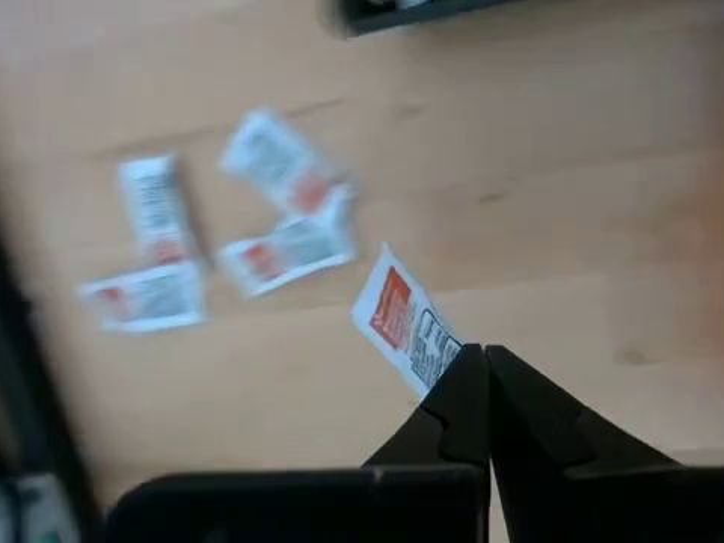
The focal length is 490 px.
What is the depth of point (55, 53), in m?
0.231
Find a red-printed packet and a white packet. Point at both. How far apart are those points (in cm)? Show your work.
Red-printed packet: at (272, 157), depth ≈ 22.7 cm
White packet: at (148, 300), depth ≈ 25.8 cm
Offset across the image ≈ 10.2 cm
Depth offset = 25.8 - 22.7 = 3.1 cm
Distance = √(offset across the image² + depth offset²) = √(10.2² + 3.1²) = 10.7 cm
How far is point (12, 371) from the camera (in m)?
0.265
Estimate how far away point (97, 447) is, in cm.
29.1
